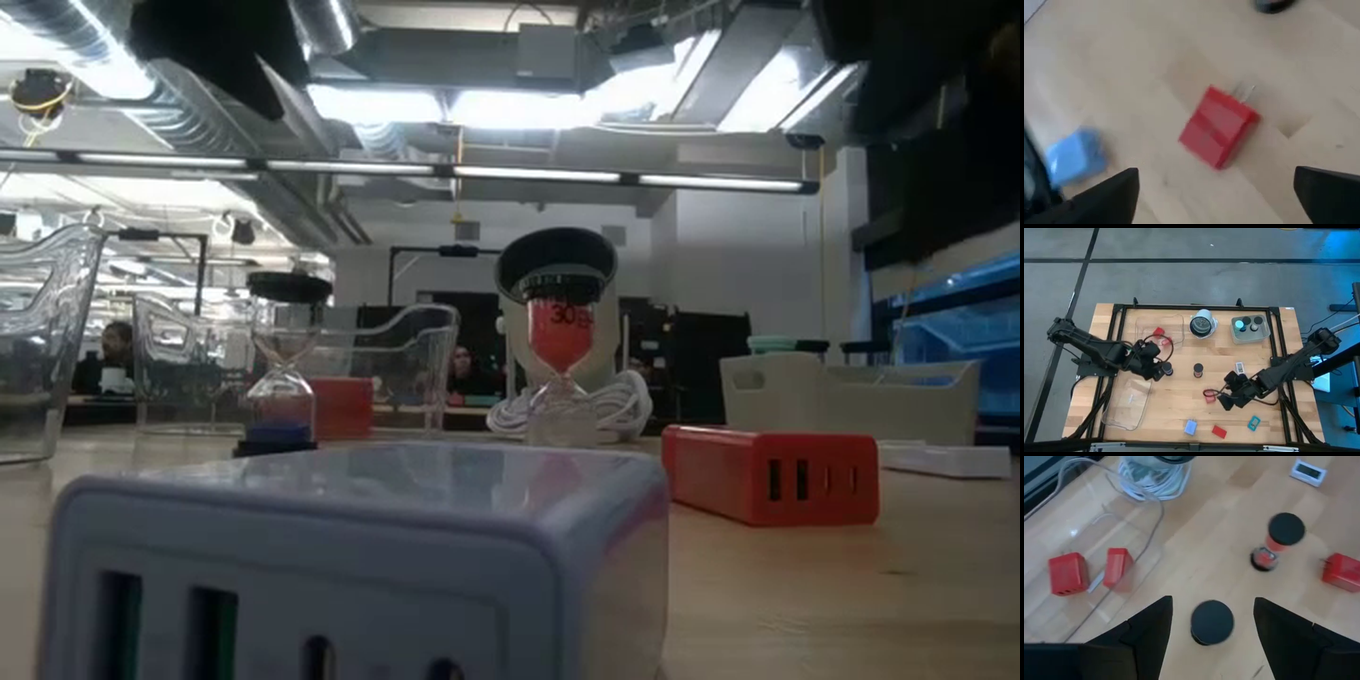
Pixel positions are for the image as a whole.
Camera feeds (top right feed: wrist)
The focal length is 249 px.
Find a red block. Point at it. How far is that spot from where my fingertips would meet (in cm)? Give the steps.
Where the fingertips would meet: pixel (1220, 179), depth ≈ 10.9 cm
Red block: pixel (1217, 124), depth ≈ 19.7 cm
Forward = object depth - fingertip depth = 19.7 - 10.9 = 8.8 cm
Right of the fingertips ≈ 0.6 cm
Down from the fingertips ≈ -2.9 cm
Straight-line distance = sqrt(forward^2 + right^2 + down^2) = sqrt(8.8^2 + 0.6^2 + (-2.9)^2) = 9.3 cm
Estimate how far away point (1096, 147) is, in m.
0.270
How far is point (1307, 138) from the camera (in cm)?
19.5
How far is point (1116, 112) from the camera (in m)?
0.275
